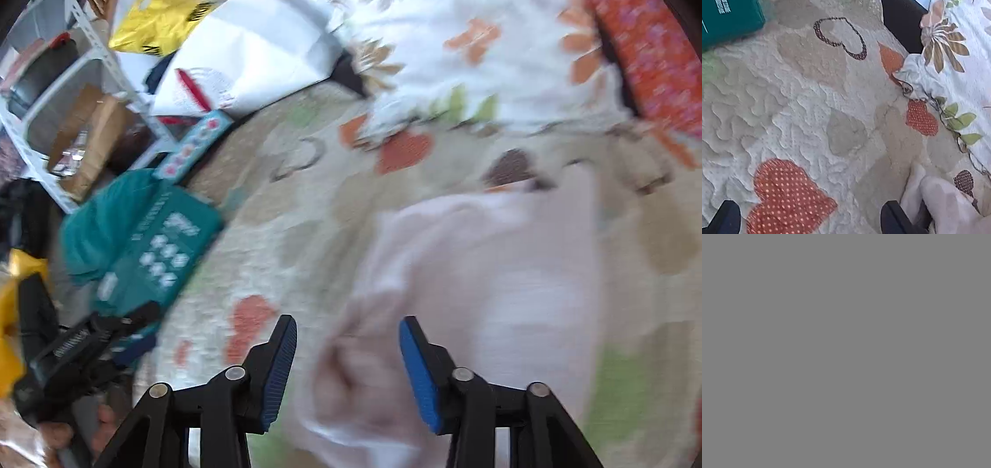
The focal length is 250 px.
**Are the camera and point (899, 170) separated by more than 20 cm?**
yes

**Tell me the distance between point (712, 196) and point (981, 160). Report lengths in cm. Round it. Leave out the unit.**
52

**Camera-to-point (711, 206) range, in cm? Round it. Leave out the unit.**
17

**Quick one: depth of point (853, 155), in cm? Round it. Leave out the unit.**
30

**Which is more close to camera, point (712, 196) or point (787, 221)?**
point (712, 196)

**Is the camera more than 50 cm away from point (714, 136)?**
no

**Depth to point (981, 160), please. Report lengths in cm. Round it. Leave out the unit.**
49

